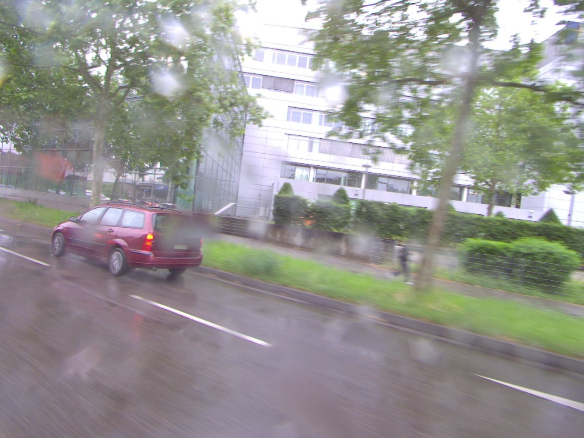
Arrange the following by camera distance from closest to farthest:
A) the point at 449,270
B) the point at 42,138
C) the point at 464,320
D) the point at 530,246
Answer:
the point at 464,320 → the point at 530,246 → the point at 449,270 → the point at 42,138

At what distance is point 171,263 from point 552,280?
569 inches

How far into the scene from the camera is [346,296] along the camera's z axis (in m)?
7.58

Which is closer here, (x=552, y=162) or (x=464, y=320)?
(x=464, y=320)

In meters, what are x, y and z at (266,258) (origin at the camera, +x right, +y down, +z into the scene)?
(-0.62, 0.96, 8.98)

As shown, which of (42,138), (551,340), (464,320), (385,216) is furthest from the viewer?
(42,138)

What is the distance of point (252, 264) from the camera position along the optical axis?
8.95 metres

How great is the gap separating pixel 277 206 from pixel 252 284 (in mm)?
13452

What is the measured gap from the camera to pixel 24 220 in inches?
639

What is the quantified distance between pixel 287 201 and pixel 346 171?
102 ft

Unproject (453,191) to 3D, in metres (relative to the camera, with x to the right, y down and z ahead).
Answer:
(3.81, -0.62, 8.46)

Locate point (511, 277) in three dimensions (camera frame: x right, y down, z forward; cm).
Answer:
(978, 249, 1580)

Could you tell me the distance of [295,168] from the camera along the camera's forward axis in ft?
170

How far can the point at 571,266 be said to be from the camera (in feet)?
44.9

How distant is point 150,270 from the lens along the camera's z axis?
281 inches

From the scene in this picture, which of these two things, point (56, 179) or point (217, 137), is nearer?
point (217, 137)

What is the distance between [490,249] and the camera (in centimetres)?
1535

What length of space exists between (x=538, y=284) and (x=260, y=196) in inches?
1530

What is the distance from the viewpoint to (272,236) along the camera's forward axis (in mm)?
22008

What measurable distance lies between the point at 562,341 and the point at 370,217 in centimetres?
1319

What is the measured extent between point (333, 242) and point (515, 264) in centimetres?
857

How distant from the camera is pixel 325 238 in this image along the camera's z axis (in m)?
19.9
